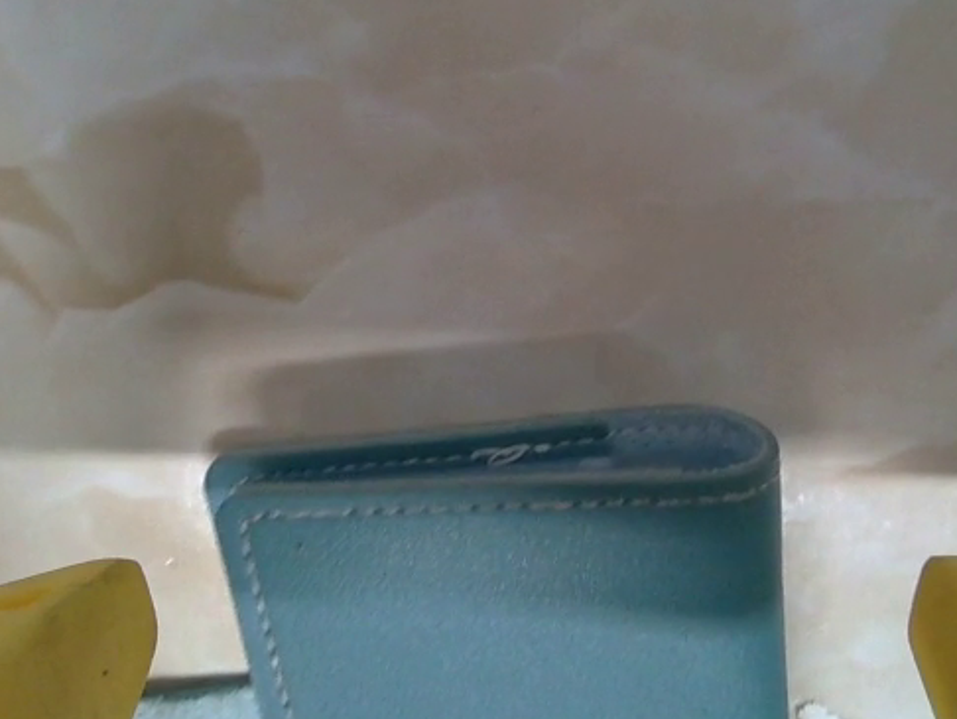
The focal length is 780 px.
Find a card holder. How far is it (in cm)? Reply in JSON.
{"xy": [538, 591], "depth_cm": 9.7}
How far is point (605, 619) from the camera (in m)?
0.096
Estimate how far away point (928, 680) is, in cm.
9.1
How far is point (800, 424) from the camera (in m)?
0.108
